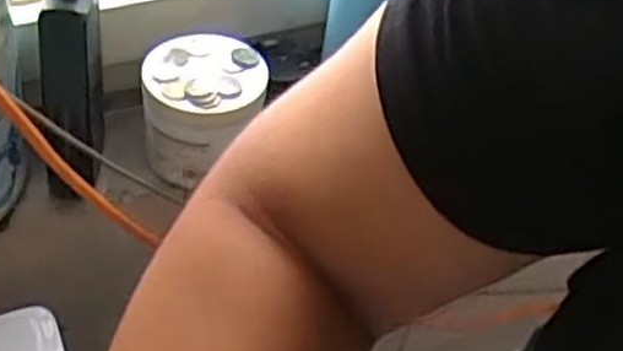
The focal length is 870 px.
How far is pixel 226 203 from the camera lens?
31.3 centimetres

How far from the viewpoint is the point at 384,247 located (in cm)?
28.9

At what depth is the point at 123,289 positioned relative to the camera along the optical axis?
0.592m

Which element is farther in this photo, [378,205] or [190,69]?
[190,69]

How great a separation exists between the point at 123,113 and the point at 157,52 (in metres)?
0.084

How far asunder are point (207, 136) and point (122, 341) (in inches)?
10.65

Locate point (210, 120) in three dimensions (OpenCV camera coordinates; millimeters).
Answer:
(-65, -35, 560)

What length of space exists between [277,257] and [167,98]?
0.286 m

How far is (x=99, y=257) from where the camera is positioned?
58.3cm

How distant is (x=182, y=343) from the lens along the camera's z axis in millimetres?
291

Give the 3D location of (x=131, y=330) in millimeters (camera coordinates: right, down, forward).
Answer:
(-64, 55, 310)

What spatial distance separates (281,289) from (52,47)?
292 mm

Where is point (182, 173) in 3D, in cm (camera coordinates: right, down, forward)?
(-8.9, -0.1, 59.6)

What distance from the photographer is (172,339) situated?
0.294 metres

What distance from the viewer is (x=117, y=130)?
650mm

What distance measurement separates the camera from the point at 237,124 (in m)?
0.568

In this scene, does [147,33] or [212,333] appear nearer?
[212,333]

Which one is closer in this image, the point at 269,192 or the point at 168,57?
the point at 269,192

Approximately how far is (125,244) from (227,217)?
0.294 metres

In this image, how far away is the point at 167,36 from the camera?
616 millimetres

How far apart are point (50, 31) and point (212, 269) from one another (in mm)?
260
